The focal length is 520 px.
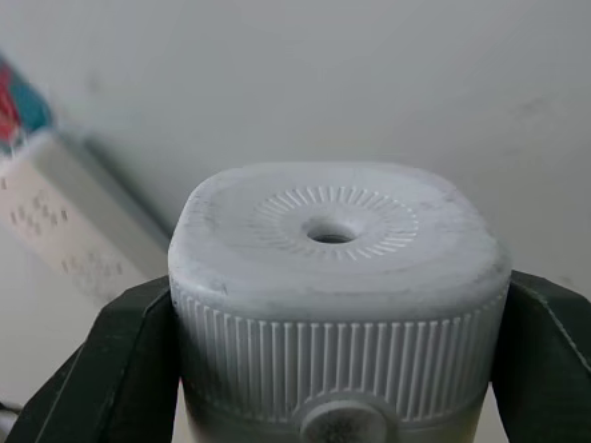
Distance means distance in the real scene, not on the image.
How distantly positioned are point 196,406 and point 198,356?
0.036 feet

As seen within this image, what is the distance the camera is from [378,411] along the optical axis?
7.4 cm

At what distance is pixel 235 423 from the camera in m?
0.08

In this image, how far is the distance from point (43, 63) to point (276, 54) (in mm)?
140

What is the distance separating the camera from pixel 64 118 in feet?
0.95

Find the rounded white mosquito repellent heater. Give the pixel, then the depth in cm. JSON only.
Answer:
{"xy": [336, 314], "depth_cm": 6.9}

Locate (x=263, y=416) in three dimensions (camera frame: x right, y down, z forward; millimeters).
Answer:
(-5, 29, 76)

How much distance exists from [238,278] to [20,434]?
0.03 metres

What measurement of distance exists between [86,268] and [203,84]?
14.7 cm

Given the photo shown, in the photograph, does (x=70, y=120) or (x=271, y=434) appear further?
(x=70, y=120)

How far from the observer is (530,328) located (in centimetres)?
8.0

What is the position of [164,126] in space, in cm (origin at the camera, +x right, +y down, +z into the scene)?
(-6.5, -4.7, 26.2)

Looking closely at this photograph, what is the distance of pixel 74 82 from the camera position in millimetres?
271

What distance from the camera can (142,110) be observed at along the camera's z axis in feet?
0.86

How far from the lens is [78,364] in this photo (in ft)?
0.22

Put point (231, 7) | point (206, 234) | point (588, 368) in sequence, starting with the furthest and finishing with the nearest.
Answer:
point (231, 7) → point (206, 234) → point (588, 368)

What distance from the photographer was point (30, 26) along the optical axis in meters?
0.26
